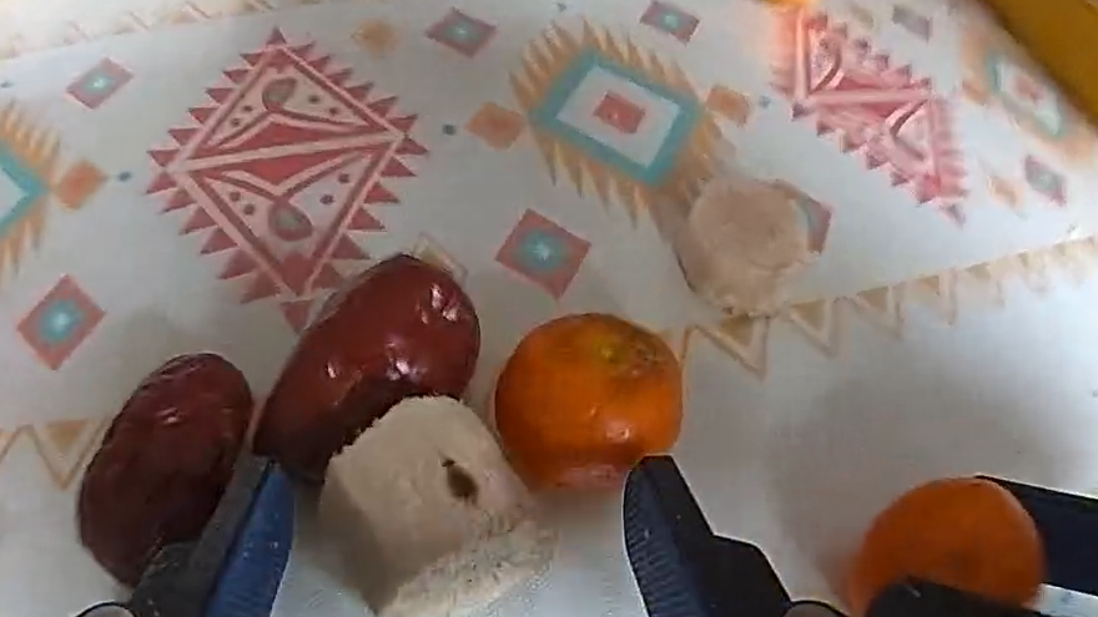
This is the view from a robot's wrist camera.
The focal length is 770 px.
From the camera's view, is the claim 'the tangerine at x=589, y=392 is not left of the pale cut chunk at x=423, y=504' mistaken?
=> no
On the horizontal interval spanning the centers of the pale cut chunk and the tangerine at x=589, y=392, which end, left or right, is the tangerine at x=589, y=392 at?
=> right
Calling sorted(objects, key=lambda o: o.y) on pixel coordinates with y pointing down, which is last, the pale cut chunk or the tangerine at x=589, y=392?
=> the pale cut chunk
